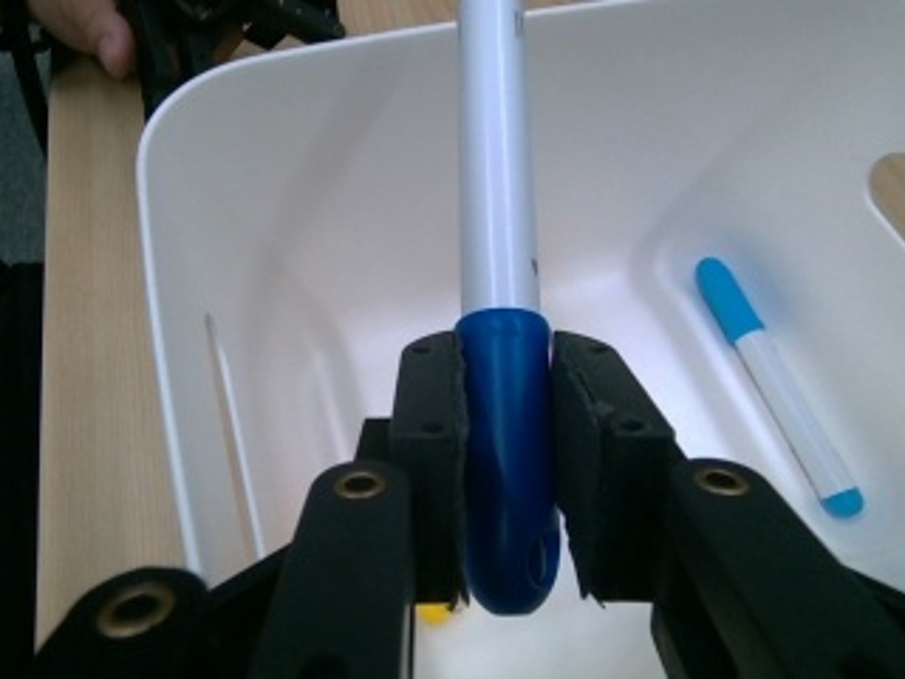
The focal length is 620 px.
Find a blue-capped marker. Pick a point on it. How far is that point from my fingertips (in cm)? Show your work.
Where the fingertips would meet: pixel (502, 375), depth ≈ 11.2 cm
Blue-capped marker: pixel (739, 323), depth ≈ 29.3 cm
Forward = object depth − fingertip depth = 29.3 − 11.2 = 18.1 cm
Right of the fingertips ≈ 12.7 cm
Down from the fingertips ≈ -1.4 cm
Distance = √(forward² + right² + down²) = √(18.1² + 12.7² + (-1.4)²) = 22.2 cm
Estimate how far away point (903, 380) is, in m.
0.242
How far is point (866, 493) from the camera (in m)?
0.256
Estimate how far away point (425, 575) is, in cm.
7.4
